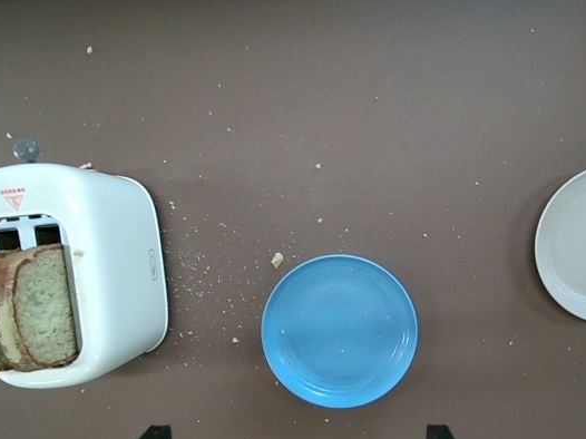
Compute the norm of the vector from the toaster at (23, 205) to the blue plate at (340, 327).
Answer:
36.9 cm
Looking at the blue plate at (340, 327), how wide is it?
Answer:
19.7 cm
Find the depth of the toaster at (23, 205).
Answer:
40.7 cm
